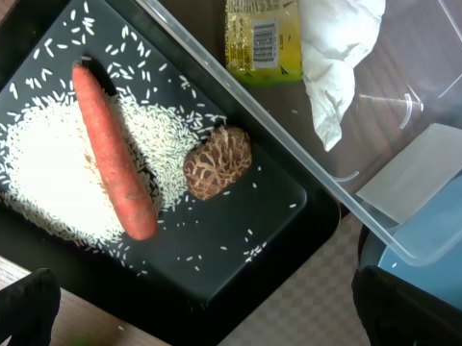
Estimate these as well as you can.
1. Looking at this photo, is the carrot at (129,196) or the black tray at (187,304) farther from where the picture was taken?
Probably the black tray.
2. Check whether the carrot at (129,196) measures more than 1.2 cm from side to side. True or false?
true
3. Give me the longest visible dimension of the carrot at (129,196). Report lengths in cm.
About 13.2 cm, I think.
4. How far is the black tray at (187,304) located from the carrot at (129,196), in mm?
They're about 142 mm apart.
